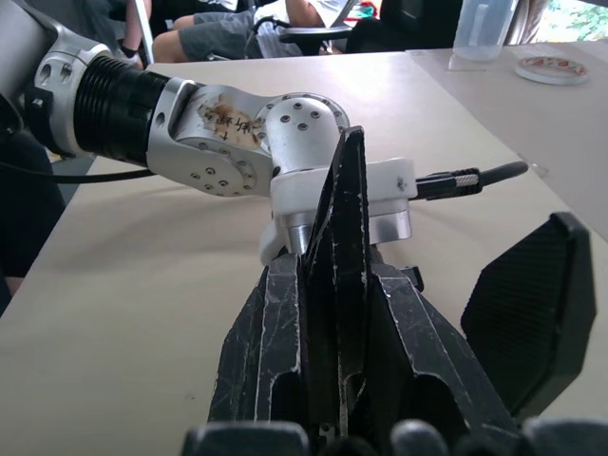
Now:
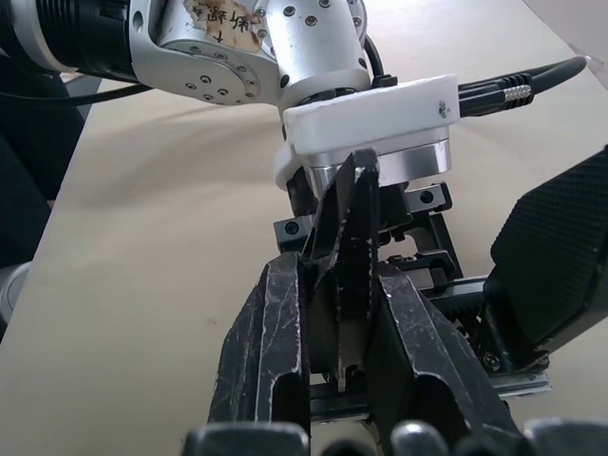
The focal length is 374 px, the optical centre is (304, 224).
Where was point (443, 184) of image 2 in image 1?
[415, 268]
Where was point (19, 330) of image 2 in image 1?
out of view
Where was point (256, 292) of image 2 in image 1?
on the gripper
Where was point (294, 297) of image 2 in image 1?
on the gripper
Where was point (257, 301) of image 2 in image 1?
on the gripper
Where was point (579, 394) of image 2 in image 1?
out of view
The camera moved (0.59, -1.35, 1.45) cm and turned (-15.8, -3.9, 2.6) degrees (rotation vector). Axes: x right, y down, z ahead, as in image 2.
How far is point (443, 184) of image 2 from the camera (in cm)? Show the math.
In image 1: (415, 268)
Lens distortion: small
With the camera's turn undone = (415, 268) rotated by (15.8, 3.9, -2.6) degrees = (444, 158)
Disparity in y = 158 - 184 = -26 px
Pixels from centre = 158 - 224 = -66 px
Depth = (focal length × move down - pixels from centre × move ahead) / disparity = (374 × (-1.35) - (-66) × 1.45) / (-26) = (-504.9 - (-95.7)) / (-26) = -409.2 / (-26) = 15.7 cm
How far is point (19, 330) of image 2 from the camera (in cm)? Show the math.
In image 1: out of view, so can't triangulate
Depth by eye ≈ 19.2 cm
